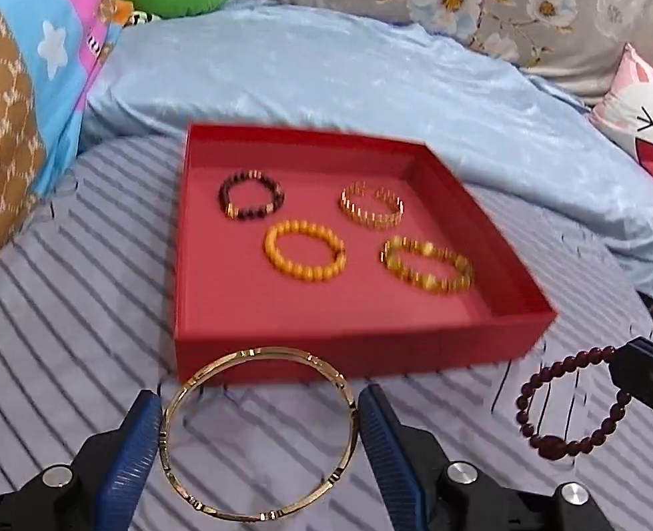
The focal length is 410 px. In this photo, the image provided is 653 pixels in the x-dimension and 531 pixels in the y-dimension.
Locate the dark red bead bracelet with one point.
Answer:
[570,403]

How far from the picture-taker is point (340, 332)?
198 millimetres

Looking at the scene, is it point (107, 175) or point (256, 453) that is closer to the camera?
point (256, 453)

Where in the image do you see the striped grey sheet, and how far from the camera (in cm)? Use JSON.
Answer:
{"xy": [43, 335], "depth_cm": 20.3}

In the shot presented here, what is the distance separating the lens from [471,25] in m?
1.034

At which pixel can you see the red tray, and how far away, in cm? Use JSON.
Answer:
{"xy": [362, 347], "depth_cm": 21.1}

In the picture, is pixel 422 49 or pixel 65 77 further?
pixel 422 49

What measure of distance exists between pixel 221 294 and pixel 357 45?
0.748 metres

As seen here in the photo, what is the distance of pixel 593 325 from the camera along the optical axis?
336 mm

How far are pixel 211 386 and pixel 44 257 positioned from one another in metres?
0.164

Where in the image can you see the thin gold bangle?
[259,434]

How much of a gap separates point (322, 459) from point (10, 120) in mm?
334

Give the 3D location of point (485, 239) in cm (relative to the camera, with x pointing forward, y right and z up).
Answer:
(32.5, 13.4, 2.3)

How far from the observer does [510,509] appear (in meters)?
0.069

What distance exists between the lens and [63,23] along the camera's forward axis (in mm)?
314

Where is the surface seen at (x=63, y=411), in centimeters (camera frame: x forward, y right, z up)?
(17.5, -13.8, -7.8)

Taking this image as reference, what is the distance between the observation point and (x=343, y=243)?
334 millimetres

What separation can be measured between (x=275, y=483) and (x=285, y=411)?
0.042 meters

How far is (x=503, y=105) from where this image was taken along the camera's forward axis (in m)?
0.731

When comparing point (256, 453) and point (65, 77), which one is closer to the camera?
point (256, 453)

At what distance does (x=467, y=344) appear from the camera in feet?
0.774
